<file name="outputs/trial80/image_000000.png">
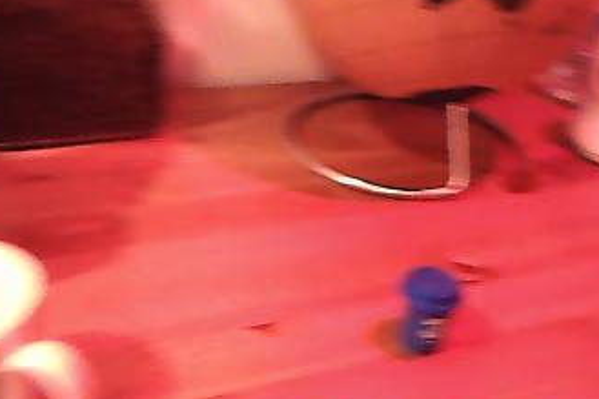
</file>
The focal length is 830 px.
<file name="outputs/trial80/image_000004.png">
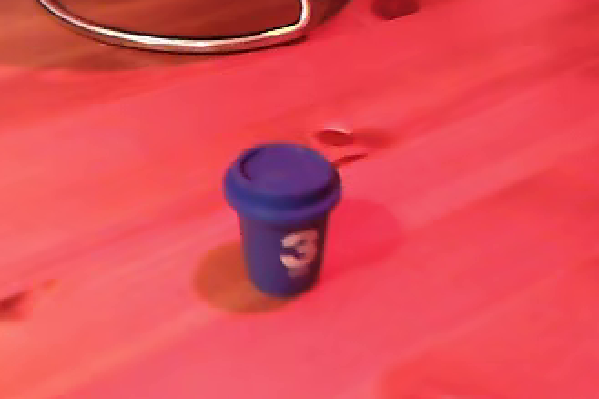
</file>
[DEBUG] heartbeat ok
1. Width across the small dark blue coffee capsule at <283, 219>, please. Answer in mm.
My estimate is 30 mm.
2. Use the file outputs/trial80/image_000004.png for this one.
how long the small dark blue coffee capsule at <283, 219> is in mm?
My estimate is 47 mm.
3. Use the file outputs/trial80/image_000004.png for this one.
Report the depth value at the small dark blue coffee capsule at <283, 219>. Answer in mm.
Around 235 mm.
